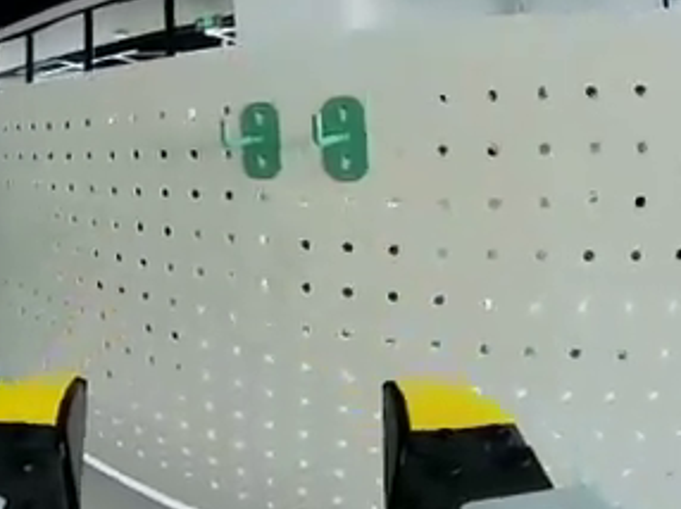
Estimate the camera's range to the green hooks located at (344, 139). 0.264 meters
Estimate, in the real 3D scene, the distance from the green hooks located at (344, 139) to the spot at (610, 434). 0.229 meters
The spot at (610, 434) — depth? 0.246 meters
Which is closer to the camera if you compare the spot at (375, 13) and the spot at (194, 391)? The spot at (194, 391)
Find the distance between the spot at (129, 445) and the spot at (525, 462). 0.404 meters
Out of the spot at (358, 277) and the spot at (129, 445), which one is the farther away? The spot at (129, 445)
